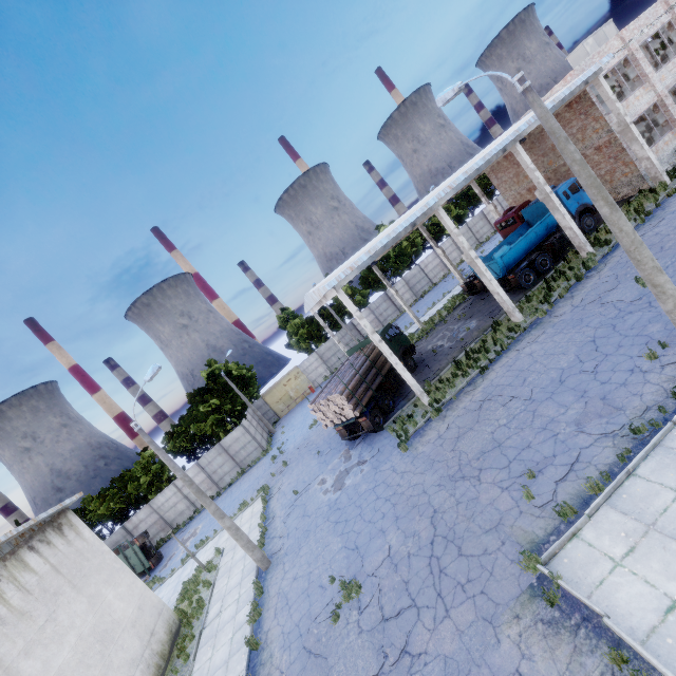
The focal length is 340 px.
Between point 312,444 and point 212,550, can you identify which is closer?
point 212,550

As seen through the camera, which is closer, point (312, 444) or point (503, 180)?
point (312, 444)

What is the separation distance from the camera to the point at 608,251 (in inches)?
722

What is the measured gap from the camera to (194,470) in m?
32.6

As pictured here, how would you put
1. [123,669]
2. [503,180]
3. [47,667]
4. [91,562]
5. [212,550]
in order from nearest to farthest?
[47,667]
[123,669]
[91,562]
[212,550]
[503,180]

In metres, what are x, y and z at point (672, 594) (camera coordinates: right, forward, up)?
(5.77, 5.84, -4.42)

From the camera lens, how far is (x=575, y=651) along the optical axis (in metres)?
6.08

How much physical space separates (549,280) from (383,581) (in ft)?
60.4

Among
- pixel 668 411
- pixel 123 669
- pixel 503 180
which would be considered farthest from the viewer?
pixel 503 180

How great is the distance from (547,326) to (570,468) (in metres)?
9.02

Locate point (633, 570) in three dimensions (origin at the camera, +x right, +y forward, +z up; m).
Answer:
(5.64, 6.45, -4.45)

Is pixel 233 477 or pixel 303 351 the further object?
pixel 303 351

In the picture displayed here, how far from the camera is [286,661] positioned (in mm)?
10312

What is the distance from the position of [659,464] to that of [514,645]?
5105 millimetres

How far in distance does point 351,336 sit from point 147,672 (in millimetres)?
33747

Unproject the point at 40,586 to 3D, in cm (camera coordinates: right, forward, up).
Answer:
(-1104, 1255, -923)

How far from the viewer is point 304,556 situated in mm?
14273

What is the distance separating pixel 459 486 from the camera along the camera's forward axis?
11438 mm

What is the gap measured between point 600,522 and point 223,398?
120 ft

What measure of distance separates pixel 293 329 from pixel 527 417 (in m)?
41.0

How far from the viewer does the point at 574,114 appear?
22.5 metres

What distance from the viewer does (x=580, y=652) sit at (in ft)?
19.7

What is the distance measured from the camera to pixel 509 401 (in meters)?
13.4
